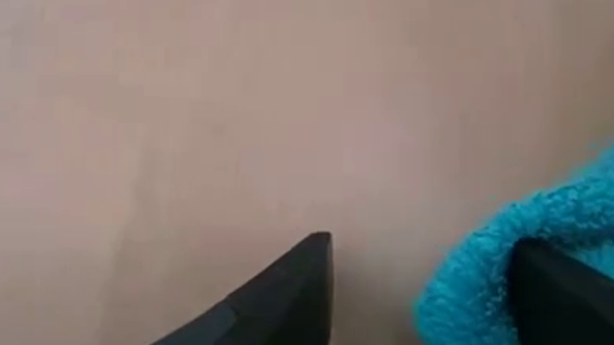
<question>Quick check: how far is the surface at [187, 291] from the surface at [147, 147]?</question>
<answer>Just about 3.4cm.</answer>
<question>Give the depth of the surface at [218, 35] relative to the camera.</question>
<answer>Its depth is about 12.9cm.</answer>
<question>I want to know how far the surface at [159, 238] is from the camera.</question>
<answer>About 11.7cm.</answer>
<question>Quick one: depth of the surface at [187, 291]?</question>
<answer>It's roughly 11.4cm from the lens.</answer>
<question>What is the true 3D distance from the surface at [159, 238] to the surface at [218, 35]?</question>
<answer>Around 5.0cm, point to point.</answer>
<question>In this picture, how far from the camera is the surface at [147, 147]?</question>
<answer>Somewhere near 12.3cm.</answer>
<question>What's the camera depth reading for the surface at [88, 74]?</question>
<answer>Around 12.9cm.</answer>
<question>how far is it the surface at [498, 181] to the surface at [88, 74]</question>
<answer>Straight line: 9.9cm.</answer>
